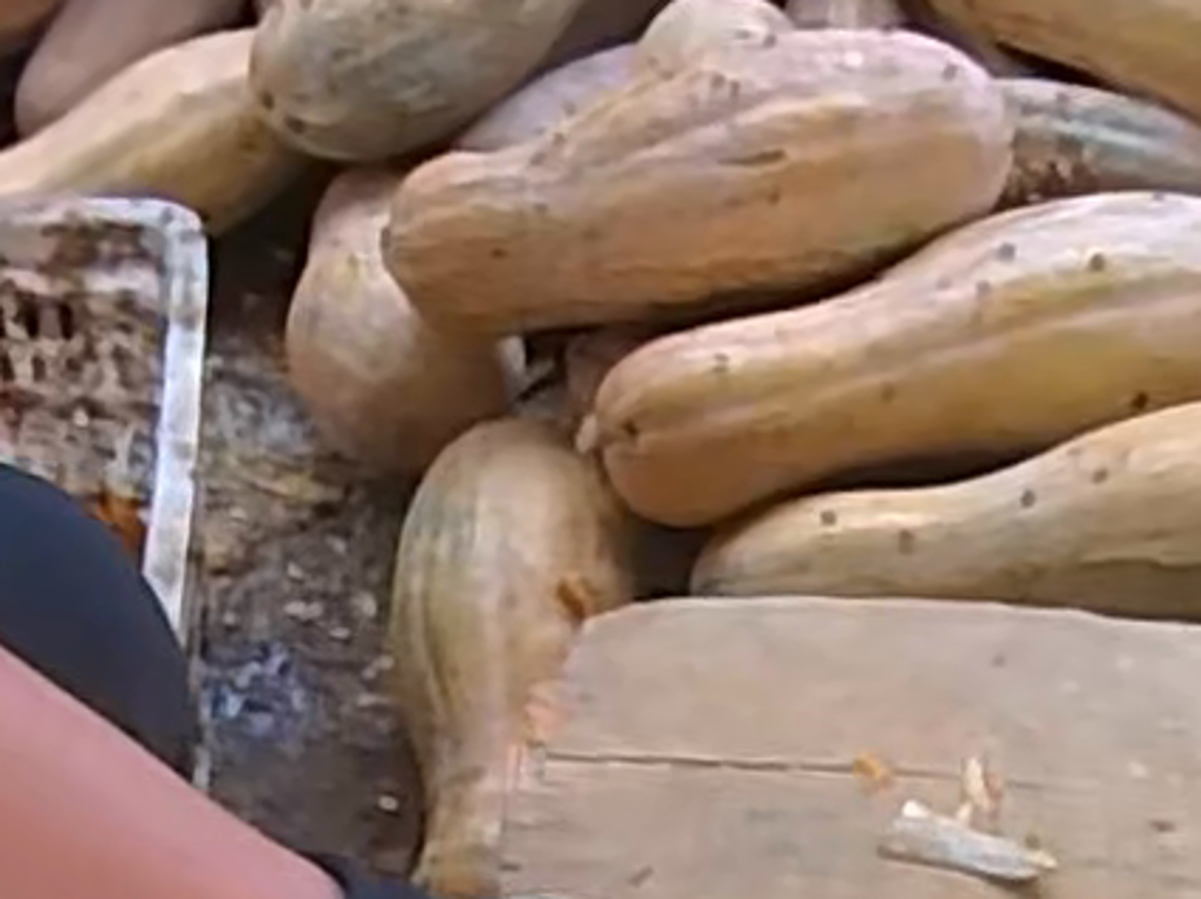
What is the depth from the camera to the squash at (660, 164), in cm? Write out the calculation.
Opposite edges: (384, 246), (1014, 120)
Physical size across the line of sight ≈ 32.2 cm
Apparent size = √((1014 - 384)² + (246 - 120)²) = 642 px
Focal length ≈ 1880 px
Distance = focal length × physical size / apparent size = 1880 × 32.2 / 642 = 94.3 cm
